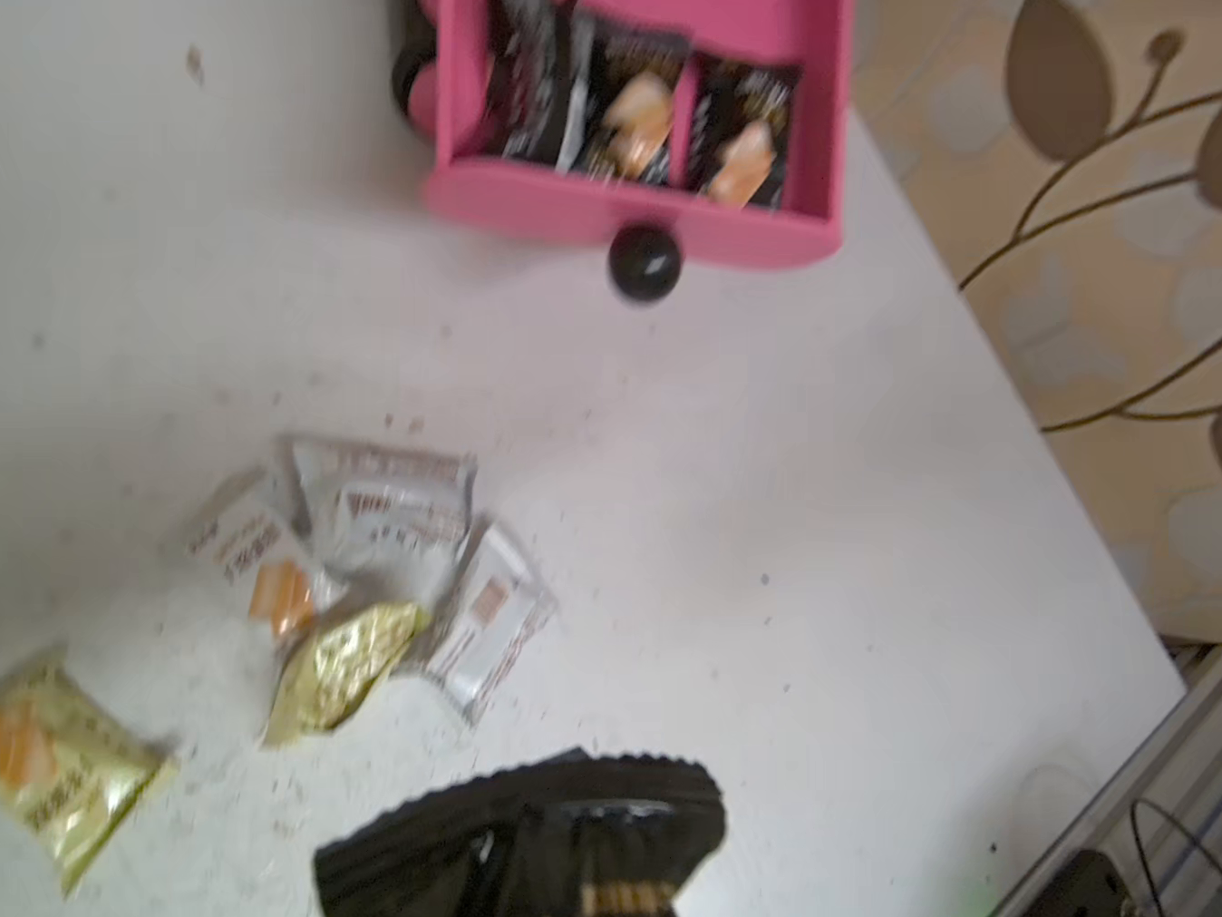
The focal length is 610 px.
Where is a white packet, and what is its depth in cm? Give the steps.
Location: (384, 501)
Opposite edges: (308, 515), (467, 535)
Size in the image = sqrt((467 - 308)^2 + (535 - 515)^2) = 160 px
Real size ≈ 7.3 cm
Depth = focal length * real size / size in the image = 610 * 7.3 / 160 = 27.8 cm
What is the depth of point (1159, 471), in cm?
45.4
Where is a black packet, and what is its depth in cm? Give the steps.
Location: (741, 126)
Opposite edges: (692, 126), (788, 139)
Size in the image = sqrt((788 - 692)^2 + (139 - 126)^2) = 97 px
Real size ≈ 4.2 cm
Depth = focal length * real size / size in the image = 610 * 4.2 / 97 = 26.4 cm
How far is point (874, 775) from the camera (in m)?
0.346
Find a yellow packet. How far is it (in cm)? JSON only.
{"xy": [46, 754], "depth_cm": 22.7}
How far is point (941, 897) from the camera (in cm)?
34.0
